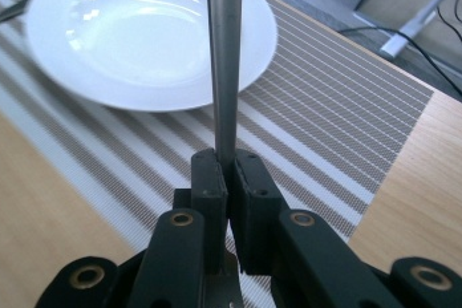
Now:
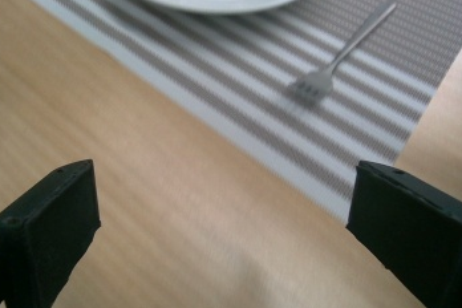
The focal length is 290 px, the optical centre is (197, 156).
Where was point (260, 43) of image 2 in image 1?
[197, 129]
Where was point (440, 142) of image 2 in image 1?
[369, 261]
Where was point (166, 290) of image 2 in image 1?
out of view
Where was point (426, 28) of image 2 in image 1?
[372, 115]
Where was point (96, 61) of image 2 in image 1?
[12, 149]
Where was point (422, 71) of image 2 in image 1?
[363, 169]
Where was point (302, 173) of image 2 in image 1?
hidden
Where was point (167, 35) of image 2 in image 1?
[97, 116]
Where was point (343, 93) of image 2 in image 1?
hidden
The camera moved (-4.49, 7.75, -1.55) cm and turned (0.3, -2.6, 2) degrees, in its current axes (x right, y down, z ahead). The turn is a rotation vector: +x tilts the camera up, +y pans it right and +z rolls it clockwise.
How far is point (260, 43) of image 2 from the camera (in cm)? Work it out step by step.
Match in image 1: (197, 129)
Lens distortion: small
Without the rotation = (197, 129) rotated by (-0.3, 2.6, -2) degrees = (209, 130)
Disparity in y = 130 − 43 = 87 px
Pixels from centre = 130 − 156 = -26 px
Depth = (focal length × move down − pixels from centre × move ahead) / disparity = (290 × 7.75 − (-26) × (-1.55)) / 87 = (2247.5 − 40.3) / 87 = 2207.2 / 87 = 25.4 cm
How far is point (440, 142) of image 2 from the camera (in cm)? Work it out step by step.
Match in image 1: (369, 261)
Lens distortion: small
Without the rotation = (369, 261) rotated by (-0.3, 2.6, -2) degrees = (391, 259)
Disparity in y = 259 − 142 = 117 px
Pixels from centre = 259 − 156 = 103 px
Depth = (focal length × move down − pixels from centre × move ahead) / disparity = (290 × 7.75 − 103 × (-1.55)) / 117 = (2247.5 − (-159.65)) / 117 = 2407.15 / 117 = 20.6 cm
